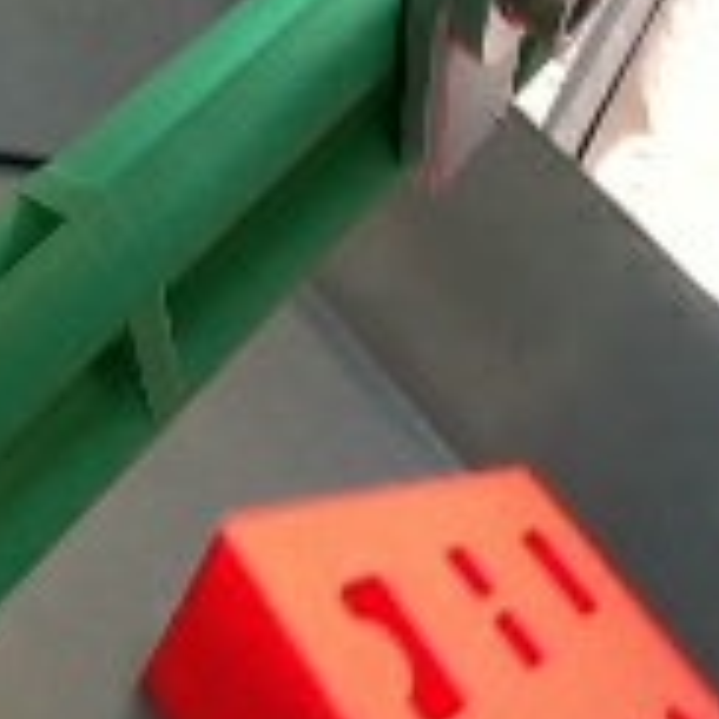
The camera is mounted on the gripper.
The nearer to the camera, of the point at [285, 26] and the point at [150, 657], is the point at [285, 26].
Between the point at [150, 657] and the point at [468, 704], the distance is 9.9 centimeters.
In the comparison between the point at [244, 397] and the point at [468, 704], the closer to the camera is the point at [468, 704].
Taking depth into account, the point at [374, 344] and the point at [285, 26] are 46.5 centimeters apart.
Measured point to point, the point at [244, 397] and the point at [167, 521] are 10.4 centimeters apart.
Of the point at [374, 344] and the point at [556, 621], the one farther from the camera is the point at [374, 344].
The point at [167, 521] sits 34.6 centimeters from the camera.
